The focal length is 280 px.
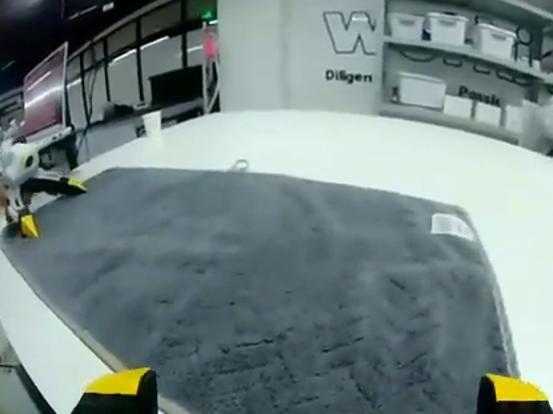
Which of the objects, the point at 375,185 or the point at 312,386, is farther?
the point at 375,185

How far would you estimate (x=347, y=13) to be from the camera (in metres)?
2.223

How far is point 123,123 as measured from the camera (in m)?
2.106

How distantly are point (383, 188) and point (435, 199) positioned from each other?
77mm

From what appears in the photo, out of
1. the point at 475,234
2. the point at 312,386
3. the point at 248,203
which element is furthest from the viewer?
the point at 248,203

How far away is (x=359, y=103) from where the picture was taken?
258.2 centimetres

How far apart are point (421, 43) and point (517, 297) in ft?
6.884

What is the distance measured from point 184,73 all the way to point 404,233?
3797 mm

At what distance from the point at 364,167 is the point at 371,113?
2399 millimetres

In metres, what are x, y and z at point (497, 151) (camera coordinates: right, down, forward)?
(0.674, -0.207, 0.673)

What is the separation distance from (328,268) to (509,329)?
16.0 cm

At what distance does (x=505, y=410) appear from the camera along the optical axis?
0.049 meters

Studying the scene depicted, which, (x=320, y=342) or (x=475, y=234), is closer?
(x=320, y=342)

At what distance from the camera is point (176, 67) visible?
3624 millimetres

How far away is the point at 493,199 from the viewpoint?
35.3 centimetres

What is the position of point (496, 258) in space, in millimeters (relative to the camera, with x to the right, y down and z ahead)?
(225, 46, 223)

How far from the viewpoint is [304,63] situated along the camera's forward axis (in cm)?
259.3

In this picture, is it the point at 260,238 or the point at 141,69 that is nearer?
the point at 260,238

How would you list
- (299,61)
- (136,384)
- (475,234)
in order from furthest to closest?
1. (299,61)
2. (475,234)
3. (136,384)

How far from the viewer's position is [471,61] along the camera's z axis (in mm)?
1915

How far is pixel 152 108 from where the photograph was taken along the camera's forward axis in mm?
2447

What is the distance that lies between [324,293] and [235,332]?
0.236ft

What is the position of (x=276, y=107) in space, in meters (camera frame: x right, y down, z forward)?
(-0.018, -1.040, 2.807)
